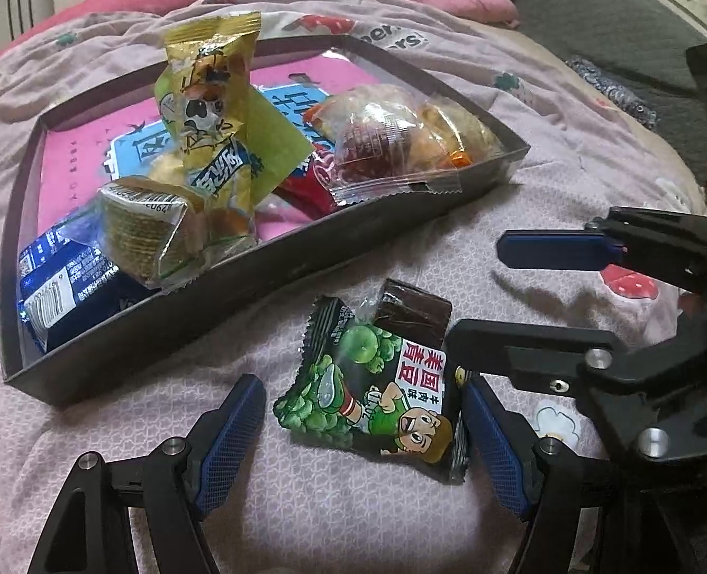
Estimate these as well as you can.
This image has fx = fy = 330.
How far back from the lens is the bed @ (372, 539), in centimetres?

about 8.5 cm

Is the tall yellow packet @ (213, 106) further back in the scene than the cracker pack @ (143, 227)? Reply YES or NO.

YES

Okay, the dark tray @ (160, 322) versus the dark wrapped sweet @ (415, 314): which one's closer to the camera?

the dark tray

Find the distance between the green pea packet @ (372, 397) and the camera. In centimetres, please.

about 10.1 cm

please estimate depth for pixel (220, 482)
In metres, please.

about 0.070 m

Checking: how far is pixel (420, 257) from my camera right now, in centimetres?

about 15.6 cm

